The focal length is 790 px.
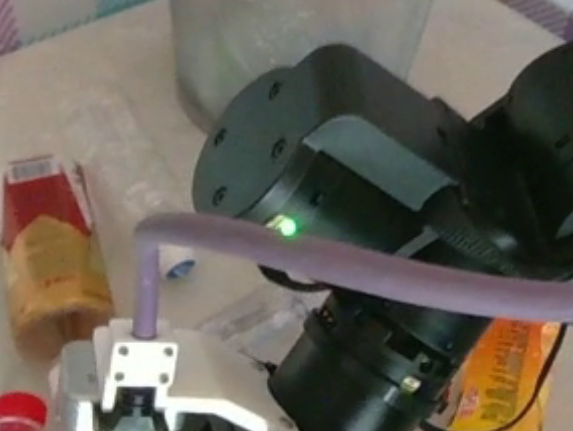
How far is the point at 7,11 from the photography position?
0.751m

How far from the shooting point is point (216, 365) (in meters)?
0.284

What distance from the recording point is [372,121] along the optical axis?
22.2cm

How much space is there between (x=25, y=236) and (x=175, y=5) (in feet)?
0.746

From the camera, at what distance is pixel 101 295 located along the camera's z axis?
518 millimetres

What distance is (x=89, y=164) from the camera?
0.599 meters

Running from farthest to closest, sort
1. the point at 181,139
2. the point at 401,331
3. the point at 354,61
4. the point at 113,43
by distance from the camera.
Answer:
1. the point at 113,43
2. the point at 181,139
3. the point at 401,331
4. the point at 354,61

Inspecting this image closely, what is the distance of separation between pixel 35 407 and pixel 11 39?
42.4 centimetres

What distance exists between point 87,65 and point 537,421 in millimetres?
513

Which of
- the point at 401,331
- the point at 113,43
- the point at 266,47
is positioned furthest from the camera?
the point at 113,43

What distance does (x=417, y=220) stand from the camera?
0.817 ft

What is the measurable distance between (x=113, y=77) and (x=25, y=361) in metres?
0.304

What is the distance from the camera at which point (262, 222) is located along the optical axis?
0.233 meters

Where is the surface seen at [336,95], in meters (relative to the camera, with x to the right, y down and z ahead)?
(0.015, -0.034, 0.225)

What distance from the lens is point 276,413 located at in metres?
0.282

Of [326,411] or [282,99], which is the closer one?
[282,99]

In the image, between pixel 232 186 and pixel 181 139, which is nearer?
pixel 232 186

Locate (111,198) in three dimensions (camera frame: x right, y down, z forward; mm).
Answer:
(-128, -13, 593)

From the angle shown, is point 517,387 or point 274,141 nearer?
point 274,141

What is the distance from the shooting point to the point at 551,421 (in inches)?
21.15

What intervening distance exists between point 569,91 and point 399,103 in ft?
0.197

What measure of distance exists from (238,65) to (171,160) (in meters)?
0.110

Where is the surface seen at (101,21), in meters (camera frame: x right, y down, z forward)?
(-0.186, -0.196, 0.802)
